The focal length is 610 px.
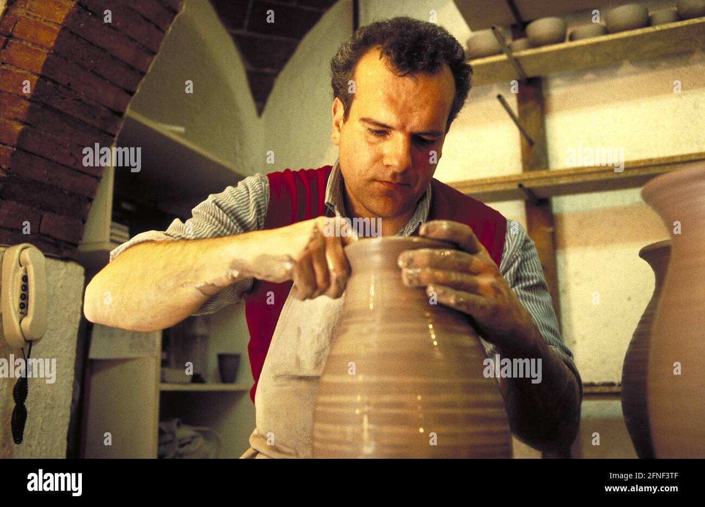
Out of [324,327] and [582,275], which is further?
[582,275]

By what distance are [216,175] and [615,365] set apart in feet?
6.74

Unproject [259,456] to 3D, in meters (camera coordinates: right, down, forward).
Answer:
(-0.16, 0.36, 1.08)

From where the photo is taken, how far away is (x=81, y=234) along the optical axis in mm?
2158

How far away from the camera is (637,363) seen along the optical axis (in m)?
0.95

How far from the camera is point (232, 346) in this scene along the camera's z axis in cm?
327

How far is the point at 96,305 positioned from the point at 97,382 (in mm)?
1515

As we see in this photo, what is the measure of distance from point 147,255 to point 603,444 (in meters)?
2.28

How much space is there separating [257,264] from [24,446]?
1483 millimetres

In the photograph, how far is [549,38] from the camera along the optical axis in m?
2.61

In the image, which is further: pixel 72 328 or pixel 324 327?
pixel 72 328

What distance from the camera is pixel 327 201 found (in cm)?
140

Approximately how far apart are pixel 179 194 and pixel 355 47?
1.96 metres

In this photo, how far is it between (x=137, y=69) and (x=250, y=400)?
164cm

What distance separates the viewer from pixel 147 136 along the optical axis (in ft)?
8.30

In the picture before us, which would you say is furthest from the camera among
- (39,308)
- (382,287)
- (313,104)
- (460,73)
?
(313,104)

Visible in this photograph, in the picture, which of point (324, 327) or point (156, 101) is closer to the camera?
point (324, 327)

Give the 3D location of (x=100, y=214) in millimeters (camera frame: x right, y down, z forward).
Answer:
(-927, -142, 2244)

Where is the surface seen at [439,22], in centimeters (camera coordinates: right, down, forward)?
(46, -123, 324)

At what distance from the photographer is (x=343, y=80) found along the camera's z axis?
150cm

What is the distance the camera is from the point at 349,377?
658 mm

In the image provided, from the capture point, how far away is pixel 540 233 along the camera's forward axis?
2773mm

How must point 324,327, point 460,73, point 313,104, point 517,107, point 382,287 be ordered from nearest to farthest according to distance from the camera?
1. point 382,287
2. point 324,327
3. point 460,73
4. point 517,107
5. point 313,104
